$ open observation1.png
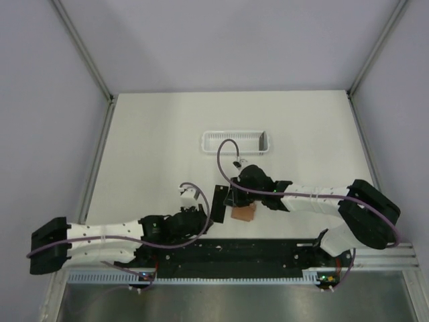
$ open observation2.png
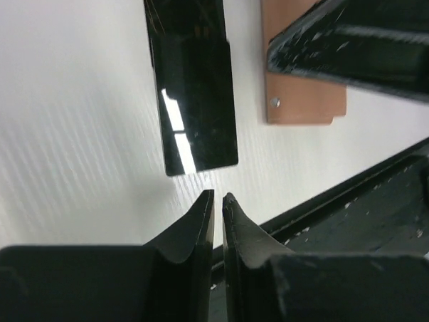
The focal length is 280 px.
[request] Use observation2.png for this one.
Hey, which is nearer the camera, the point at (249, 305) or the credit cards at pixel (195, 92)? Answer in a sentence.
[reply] That's the point at (249, 305).
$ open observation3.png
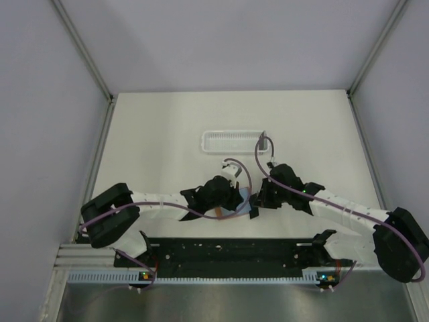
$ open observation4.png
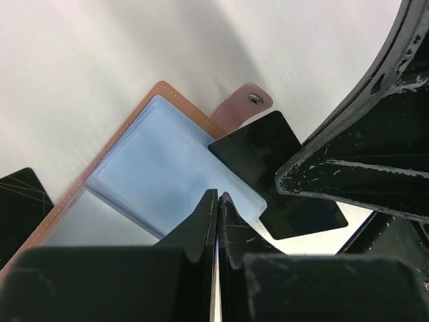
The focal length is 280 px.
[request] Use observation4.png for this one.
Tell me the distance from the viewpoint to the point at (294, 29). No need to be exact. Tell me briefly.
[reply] Roughly 0.23 m from the viewpoint.
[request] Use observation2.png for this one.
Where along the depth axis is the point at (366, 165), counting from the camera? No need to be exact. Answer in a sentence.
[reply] It's roughly 0.27 m from the lens.
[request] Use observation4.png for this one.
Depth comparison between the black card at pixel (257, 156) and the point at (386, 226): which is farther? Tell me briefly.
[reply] Probably the point at (386, 226).
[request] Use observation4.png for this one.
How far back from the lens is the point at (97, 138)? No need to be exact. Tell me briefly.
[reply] 0.17 m or so.
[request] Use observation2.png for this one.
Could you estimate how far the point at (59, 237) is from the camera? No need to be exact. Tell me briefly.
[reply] About 0.15 m.
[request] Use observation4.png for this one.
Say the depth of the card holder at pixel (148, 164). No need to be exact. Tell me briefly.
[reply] 0.17 m or so.
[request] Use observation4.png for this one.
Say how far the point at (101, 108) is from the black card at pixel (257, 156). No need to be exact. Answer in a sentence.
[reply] It comes to 0.10 m.
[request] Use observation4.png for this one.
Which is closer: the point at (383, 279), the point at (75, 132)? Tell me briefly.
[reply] the point at (383, 279)
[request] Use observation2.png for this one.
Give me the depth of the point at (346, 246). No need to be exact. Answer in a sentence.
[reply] That's 0.26 m.
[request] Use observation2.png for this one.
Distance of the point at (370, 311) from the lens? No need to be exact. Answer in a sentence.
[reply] The point at (370, 311) sits about 0.03 m away.
